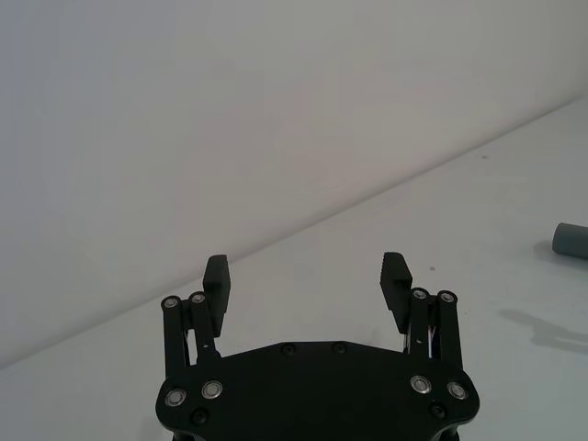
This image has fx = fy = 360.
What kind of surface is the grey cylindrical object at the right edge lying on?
It is lying on a plain, pale, flat surface.
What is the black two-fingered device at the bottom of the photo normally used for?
Gripping and picking up objects
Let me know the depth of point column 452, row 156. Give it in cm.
61.1 cm
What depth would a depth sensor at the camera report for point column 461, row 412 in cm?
9.5 cm
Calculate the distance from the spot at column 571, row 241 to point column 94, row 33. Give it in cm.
47.0 cm
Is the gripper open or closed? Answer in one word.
Open
